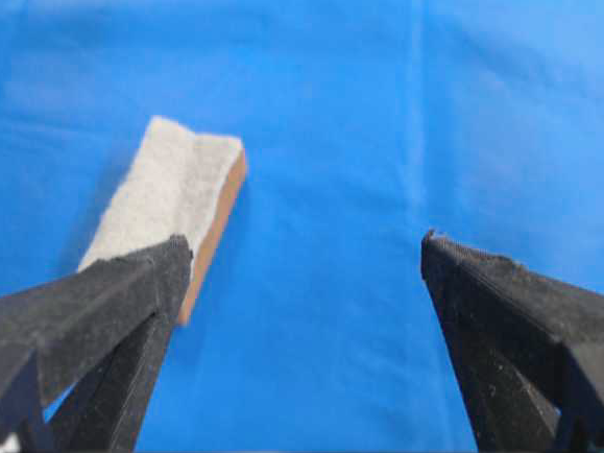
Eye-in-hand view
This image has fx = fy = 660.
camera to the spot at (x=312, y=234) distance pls About 37.2 cm from the camera.
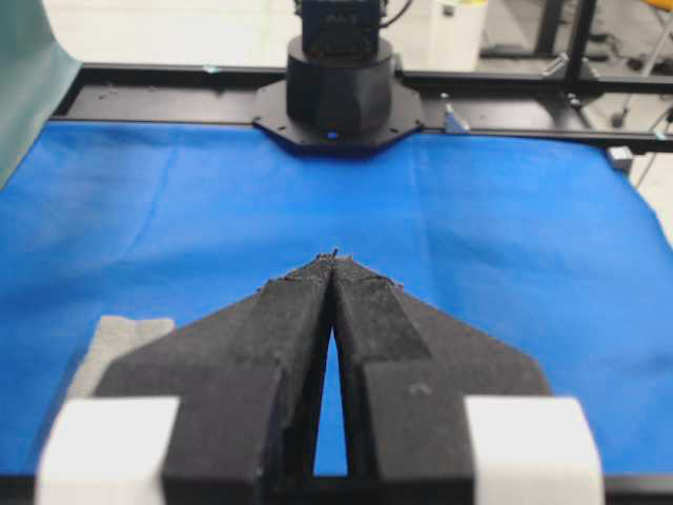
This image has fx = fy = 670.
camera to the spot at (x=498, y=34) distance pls About 307.9 cm from the camera.
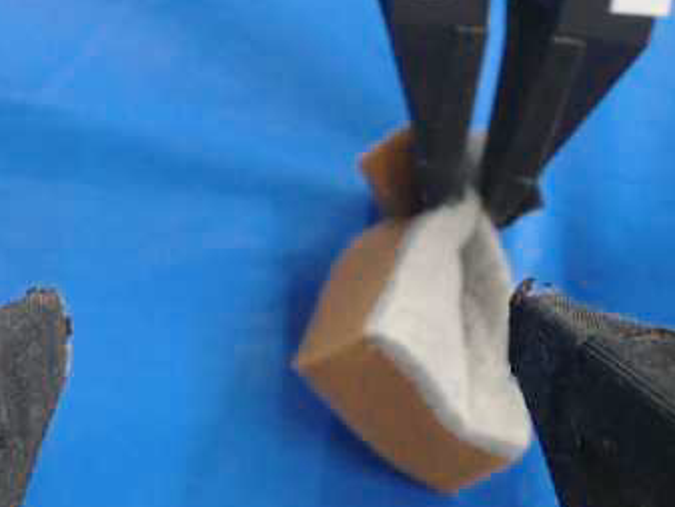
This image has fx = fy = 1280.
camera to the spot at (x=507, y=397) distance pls About 30.1 cm from the camera.
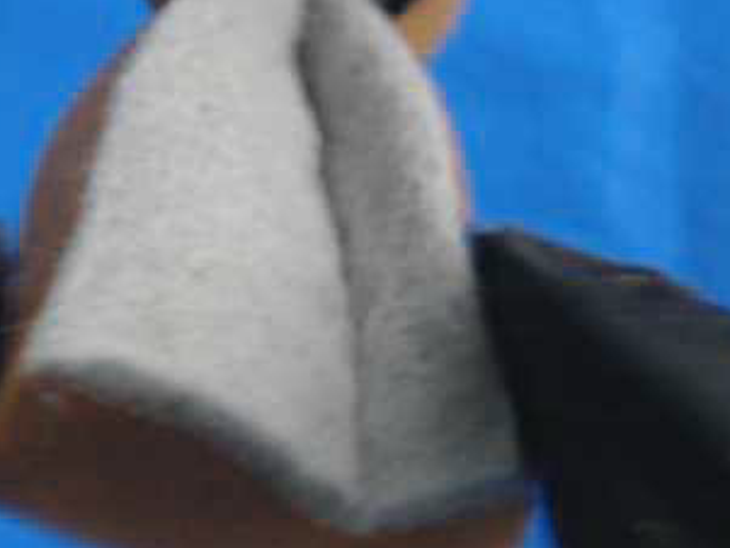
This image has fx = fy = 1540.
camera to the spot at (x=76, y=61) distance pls About 28.4 cm from the camera.
